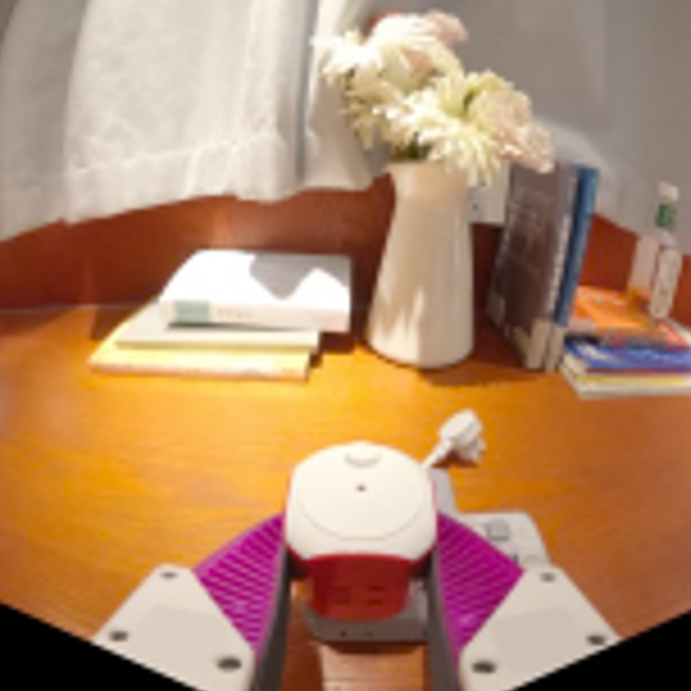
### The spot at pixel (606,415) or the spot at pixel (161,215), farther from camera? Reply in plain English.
Of the spot at pixel (606,415) and the spot at pixel (161,215), the one with the larger depth is the spot at pixel (161,215).

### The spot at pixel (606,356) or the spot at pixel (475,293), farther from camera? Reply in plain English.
Of the spot at pixel (606,356) and the spot at pixel (475,293), the one with the larger depth is the spot at pixel (475,293).

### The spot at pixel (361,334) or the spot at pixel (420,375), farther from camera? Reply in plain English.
Of the spot at pixel (361,334) and the spot at pixel (420,375), the one with the larger depth is the spot at pixel (361,334).

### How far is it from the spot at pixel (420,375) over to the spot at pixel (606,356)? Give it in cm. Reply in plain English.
The estimated distance from the spot at pixel (606,356) to the spot at pixel (420,375) is 23.4 centimeters.

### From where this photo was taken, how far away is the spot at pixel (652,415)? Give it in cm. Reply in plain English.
The spot at pixel (652,415) appears at a camera distance of 34.3 centimeters.

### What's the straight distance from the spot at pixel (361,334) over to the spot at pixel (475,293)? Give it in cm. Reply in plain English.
distance from the spot at pixel (361,334) to the spot at pixel (475,293) is roughly 18.9 centimeters

